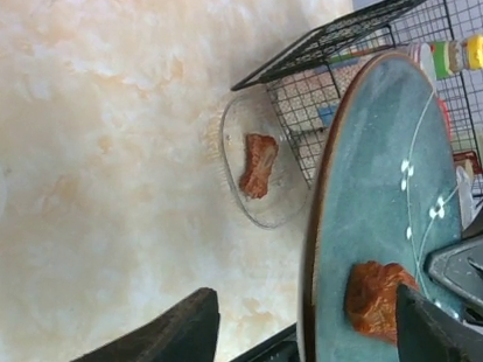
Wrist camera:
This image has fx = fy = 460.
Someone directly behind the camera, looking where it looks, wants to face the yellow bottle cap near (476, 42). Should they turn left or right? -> right
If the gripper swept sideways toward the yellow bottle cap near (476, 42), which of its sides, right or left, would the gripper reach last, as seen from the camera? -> right
